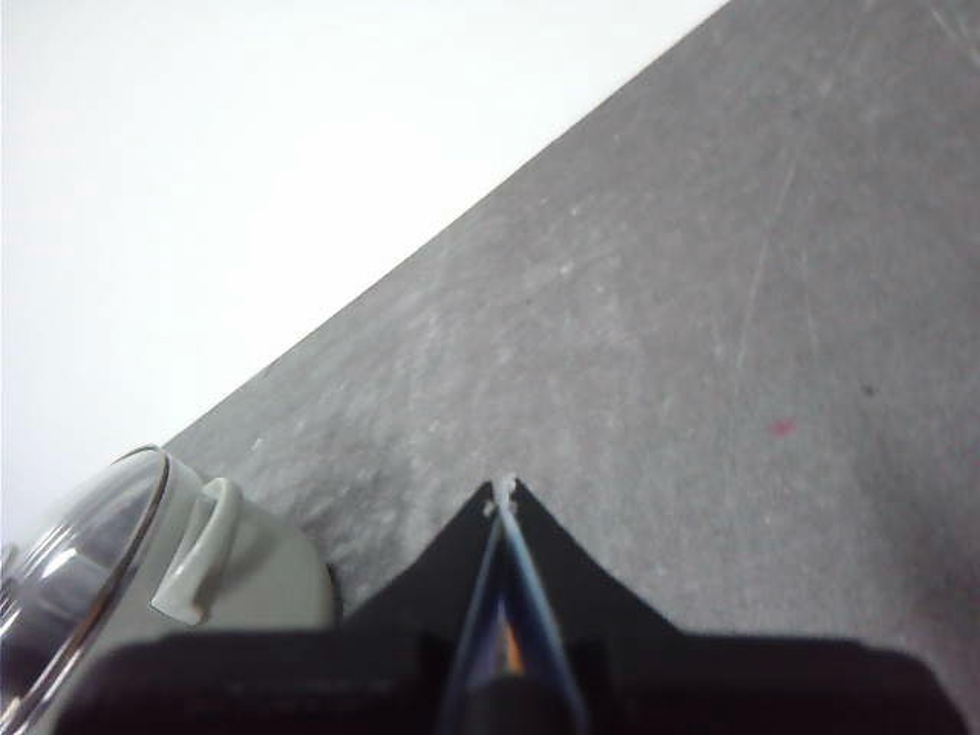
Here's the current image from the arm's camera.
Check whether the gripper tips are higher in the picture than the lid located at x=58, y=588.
yes
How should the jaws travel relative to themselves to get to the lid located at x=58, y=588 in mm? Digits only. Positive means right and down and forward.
(-285, +223, +249)
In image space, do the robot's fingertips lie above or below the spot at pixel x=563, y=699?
above
